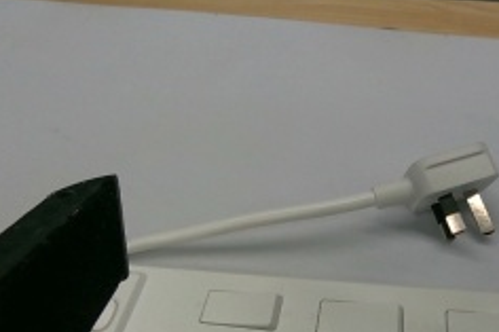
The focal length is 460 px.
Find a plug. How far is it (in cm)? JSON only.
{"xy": [447, 176], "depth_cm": 19.4}
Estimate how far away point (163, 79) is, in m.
0.35
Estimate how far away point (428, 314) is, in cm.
15.9
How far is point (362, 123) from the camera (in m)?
0.28
